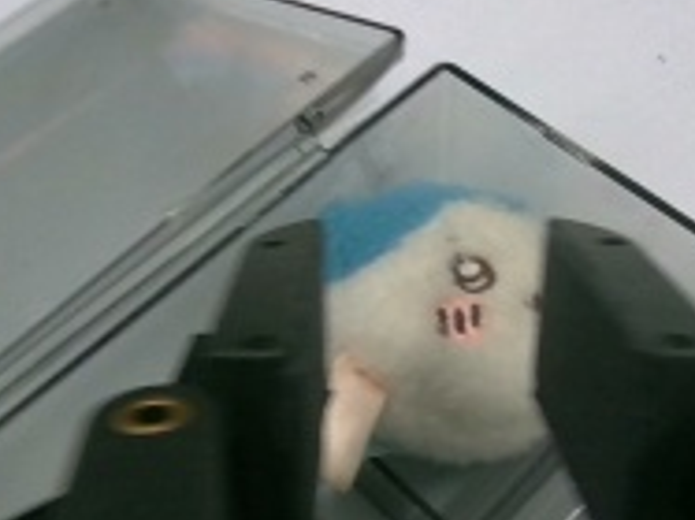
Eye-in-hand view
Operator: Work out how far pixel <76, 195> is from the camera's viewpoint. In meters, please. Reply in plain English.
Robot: From where the picture was taken, pixel <76, 195> is about 0.203 meters away.
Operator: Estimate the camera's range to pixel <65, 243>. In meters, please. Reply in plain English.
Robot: Looking through the camera, pixel <65, 243> is about 0.195 meters away.
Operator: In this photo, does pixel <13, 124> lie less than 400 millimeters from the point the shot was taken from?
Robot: Yes.
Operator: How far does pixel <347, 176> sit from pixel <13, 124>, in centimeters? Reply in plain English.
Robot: Pixel <13, 124> and pixel <347, 176> sit about 11.1 centimeters from each other.
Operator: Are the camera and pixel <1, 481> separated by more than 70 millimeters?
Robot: Yes.
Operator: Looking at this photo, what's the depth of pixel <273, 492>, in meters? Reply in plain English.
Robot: In this image, the depth of pixel <273, 492> is roughly 0.081 meters.
